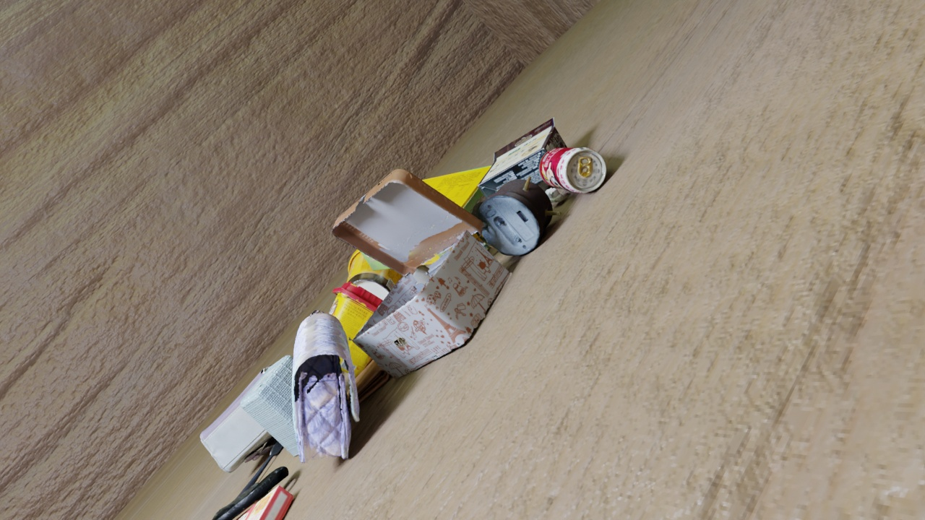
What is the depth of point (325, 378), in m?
0.76
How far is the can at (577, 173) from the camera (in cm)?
82.2
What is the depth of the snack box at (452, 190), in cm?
105.3
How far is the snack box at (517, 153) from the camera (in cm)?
96.5
